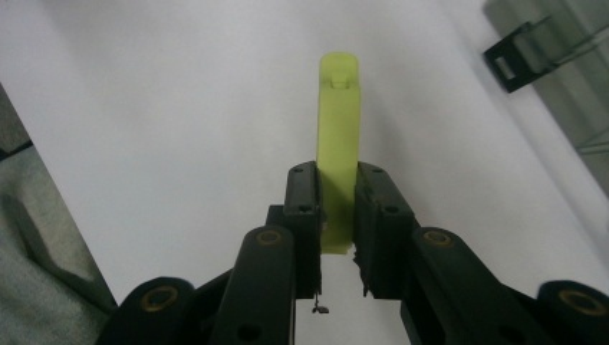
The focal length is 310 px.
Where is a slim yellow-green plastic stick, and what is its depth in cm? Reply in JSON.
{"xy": [339, 75], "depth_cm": 8.2}
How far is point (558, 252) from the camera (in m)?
0.167
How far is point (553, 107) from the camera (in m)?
0.166
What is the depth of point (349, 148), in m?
0.082
